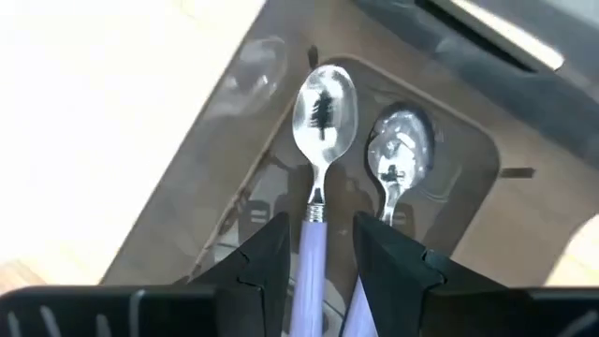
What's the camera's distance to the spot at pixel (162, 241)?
7.1 inches

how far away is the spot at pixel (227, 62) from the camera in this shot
7.2 inches

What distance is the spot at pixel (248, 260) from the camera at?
2.7 inches

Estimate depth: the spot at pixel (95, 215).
7.3 inches

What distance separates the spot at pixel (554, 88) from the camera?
6.7 inches

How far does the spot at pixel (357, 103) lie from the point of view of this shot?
6.9 inches

